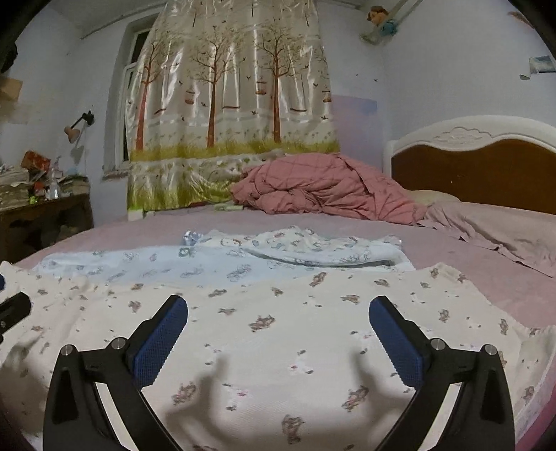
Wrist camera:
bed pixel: x=456, y=250
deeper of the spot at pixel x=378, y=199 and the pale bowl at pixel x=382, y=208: Not visible.
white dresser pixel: Not in the image.
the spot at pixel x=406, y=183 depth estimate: 127.7 cm.
